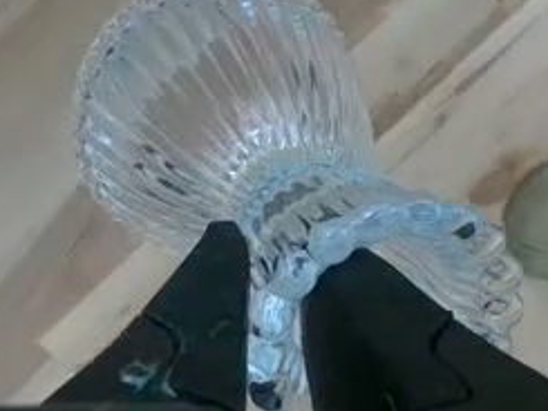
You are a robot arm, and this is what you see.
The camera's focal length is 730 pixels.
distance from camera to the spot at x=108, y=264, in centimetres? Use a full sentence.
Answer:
Looking through the camera, the spot at x=108, y=264 is about 35.0 centimeters away.
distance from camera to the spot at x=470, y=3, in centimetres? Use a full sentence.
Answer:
Looking through the camera, the spot at x=470, y=3 is about 36.4 centimeters away.
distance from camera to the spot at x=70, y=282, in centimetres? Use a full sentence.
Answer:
Looking through the camera, the spot at x=70, y=282 is about 34.7 centimeters away.
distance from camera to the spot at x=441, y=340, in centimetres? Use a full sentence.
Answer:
Looking through the camera, the spot at x=441, y=340 is about 7.3 centimeters away.
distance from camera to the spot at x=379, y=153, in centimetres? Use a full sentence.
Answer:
Looking through the camera, the spot at x=379, y=153 is about 37.5 centimeters away.
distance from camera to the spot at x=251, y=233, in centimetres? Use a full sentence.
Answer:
Looking through the camera, the spot at x=251, y=233 is about 10.7 centimeters away.
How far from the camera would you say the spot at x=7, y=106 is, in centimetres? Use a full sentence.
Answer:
The estimated depth of the spot at x=7, y=106 from the camera is 31.4 centimeters.
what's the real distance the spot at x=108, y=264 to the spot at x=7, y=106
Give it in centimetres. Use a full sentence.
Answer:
The actual distance between the spot at x=108, y=264 and the spot at x=7, y=106 is close to 9.1 centimeters.
